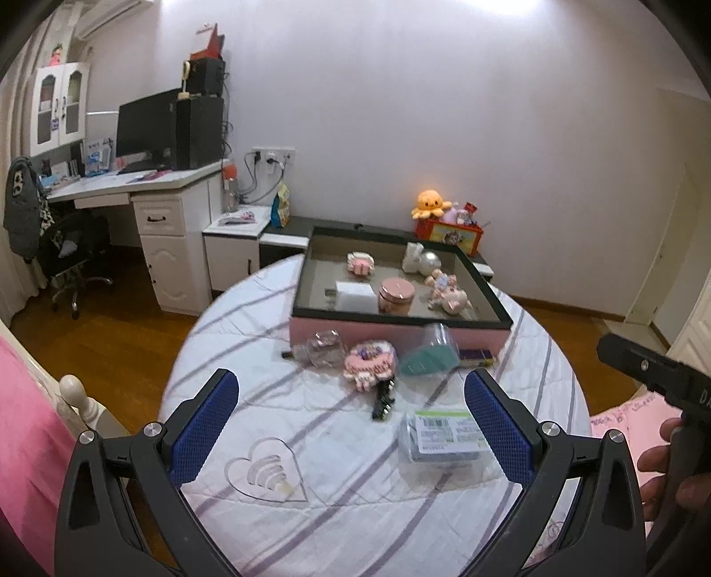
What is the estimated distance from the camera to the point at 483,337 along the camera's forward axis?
311mm

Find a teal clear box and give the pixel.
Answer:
[431, 357]

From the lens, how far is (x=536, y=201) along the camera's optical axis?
4.452 feet

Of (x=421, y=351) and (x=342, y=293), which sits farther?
(x=342, y=293)

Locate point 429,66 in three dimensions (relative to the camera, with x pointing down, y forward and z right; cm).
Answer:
(-115.3, 100.1, 41.5)

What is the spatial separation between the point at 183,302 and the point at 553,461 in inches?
58.58

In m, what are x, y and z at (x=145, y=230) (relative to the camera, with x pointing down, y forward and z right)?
(-0.284, 0.981, -0.932)

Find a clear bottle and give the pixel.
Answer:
(322, 349)

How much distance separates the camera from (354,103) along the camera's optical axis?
3.769 feet

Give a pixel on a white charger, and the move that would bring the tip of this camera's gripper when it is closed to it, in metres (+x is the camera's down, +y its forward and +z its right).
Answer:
[354, 296], offset (-0.029, 0.179, 0.007)

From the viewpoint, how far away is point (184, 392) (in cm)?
22.8

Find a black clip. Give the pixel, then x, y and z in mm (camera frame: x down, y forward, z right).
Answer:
(385, 402), at (107, 250, 35)

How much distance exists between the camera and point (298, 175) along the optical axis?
1.377 metres

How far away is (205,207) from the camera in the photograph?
1144mm

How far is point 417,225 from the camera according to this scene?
1.492 metres

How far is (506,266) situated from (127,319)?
92.73 inches

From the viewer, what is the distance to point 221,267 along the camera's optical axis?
1277mm

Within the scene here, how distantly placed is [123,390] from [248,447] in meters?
1.131

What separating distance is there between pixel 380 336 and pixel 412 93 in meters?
1.358

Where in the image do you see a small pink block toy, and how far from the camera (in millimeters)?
(361, 263), 429 millimeters

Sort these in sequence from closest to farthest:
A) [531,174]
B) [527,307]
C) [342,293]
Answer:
[342,293] < [531,174] < [527,307]

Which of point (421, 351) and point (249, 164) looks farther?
point (249, 164)

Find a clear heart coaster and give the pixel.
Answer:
(267,471)
